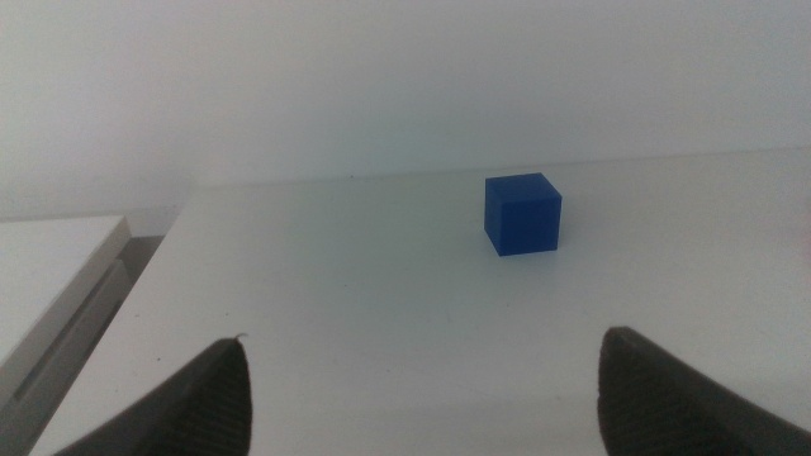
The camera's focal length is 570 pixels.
The real width of the blue cube seen at <522, 198> is roughly 61 mm.
